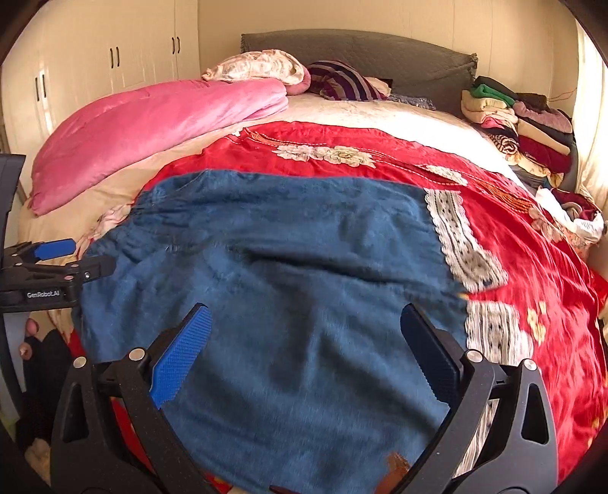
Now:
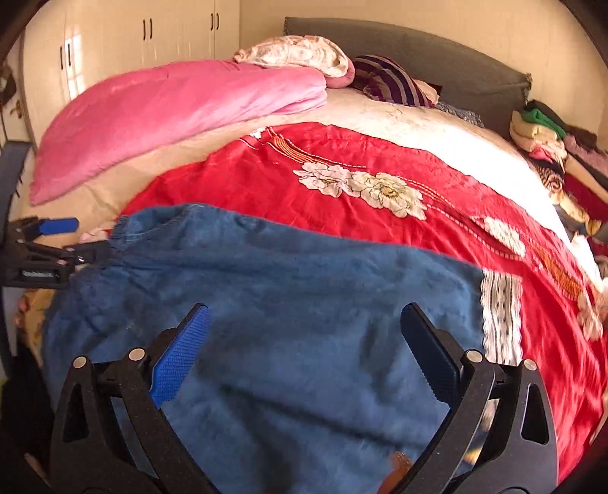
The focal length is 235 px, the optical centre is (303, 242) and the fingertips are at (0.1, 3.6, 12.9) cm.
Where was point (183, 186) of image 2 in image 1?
[189, 167]
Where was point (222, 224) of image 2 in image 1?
[229, 178]
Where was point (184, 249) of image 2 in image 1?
[205, 194]
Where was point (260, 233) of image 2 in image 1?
[257, 180]
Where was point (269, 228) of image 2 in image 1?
[263, 177]
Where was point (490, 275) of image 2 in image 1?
[431, 192]
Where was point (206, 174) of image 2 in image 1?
[206, 158]
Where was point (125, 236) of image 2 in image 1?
[151, 200]
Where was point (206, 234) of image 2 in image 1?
[220, 185]
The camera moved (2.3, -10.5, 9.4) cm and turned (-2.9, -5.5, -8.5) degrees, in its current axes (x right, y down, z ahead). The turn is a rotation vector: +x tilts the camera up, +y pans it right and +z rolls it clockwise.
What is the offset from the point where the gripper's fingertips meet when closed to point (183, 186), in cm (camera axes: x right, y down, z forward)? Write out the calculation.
Same point in image 1: (189, 167)
Lens distortion: noticeable, but triangulation still works here
With the camera's turn undone = (189, 167) rotated by (2.9, 5.5, 8.5) degrees = (227, 143)
Disparity in x = 227 − 183 = 44 px
Pixels from centre = 227 − 303 = -76 px
Depth = (focal length × move right − pixels from centre × move ahead) ÷ disparity = (235 × 2.3 − (-76) × 9.4) ÷ 44 = (540.5 − (-714.4)) ÷ 44 = 1254.9 ÷ 44 = 28.5 cm
Right of the camera ≈ -16.5 cm
Down from the camera ≈ -7.6 cm
Offset = (right, down, depth) − fingertips = (-16.5, -7.6, 28.5) − (0.1, 3.6, 12.9) = (-16.6, -11.2, 15.6) cm
Is that point where the fingertips would close? no
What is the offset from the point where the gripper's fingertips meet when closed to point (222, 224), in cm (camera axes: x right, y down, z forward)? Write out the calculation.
Same point in image 1: (229, 178)
Lens distortion: too large to triangulate
Depth ≈ 23.3 cm
Right of the camera ≈ -8.4 cm
Down from the camera ≈ -1.9 cm
Offset = (right, down, depth) − fingertips = (-8.4, -1.9, 23.3) − (0.1, 3.6, 12.9) = (-8.5, -5.5, 10.4) cm
Is that point where the fingertips would close? no
